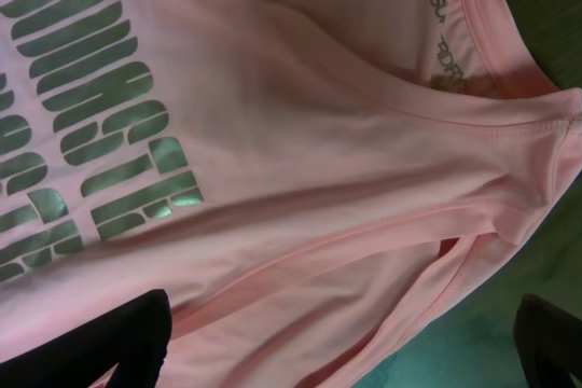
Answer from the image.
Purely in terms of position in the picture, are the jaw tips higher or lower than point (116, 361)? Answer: higher
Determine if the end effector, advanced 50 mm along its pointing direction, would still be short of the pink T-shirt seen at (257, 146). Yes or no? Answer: yes
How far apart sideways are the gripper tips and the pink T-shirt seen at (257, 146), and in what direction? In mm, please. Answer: left 48 mm
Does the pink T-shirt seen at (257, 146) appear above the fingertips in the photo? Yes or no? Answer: yes
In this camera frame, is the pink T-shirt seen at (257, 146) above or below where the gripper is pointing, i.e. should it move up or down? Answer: up
